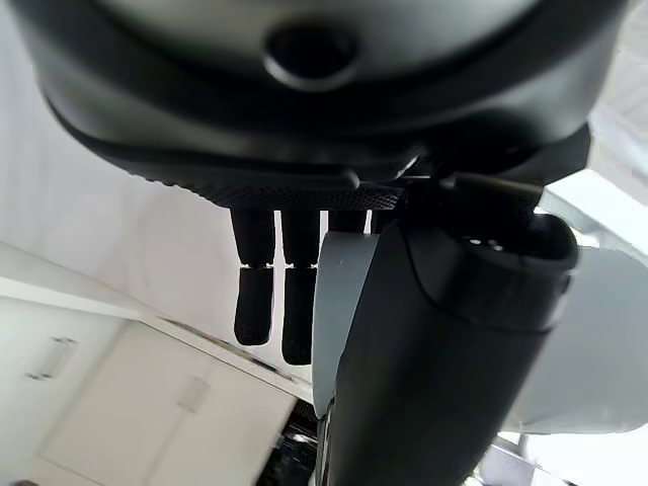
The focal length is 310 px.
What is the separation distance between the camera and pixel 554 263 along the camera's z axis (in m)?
0.062

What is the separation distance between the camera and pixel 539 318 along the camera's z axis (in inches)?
2.56

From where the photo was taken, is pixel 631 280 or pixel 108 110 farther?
pixel 631 280

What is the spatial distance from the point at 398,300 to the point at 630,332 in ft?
0.278

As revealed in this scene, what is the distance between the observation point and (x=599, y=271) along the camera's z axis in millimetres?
107

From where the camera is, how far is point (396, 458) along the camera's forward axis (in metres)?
0.078

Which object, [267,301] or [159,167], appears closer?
[159,167]

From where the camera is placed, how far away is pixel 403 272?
2.84 inches

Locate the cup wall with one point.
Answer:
(339, 304)

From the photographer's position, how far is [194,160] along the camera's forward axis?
6.7 centimetres

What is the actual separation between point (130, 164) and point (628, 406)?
0.546 ft

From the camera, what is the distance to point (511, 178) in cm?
6.3

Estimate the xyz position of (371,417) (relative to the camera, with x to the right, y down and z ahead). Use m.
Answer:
(0.009, 0.042, 0.080)

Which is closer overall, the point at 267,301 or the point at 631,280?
the point at 631,280

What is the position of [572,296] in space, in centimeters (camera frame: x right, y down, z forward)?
(7.8, 1.4, 10.3)

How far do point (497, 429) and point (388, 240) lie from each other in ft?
0.175

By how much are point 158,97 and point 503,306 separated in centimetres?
7.8

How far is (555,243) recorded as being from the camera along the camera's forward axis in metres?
0.070
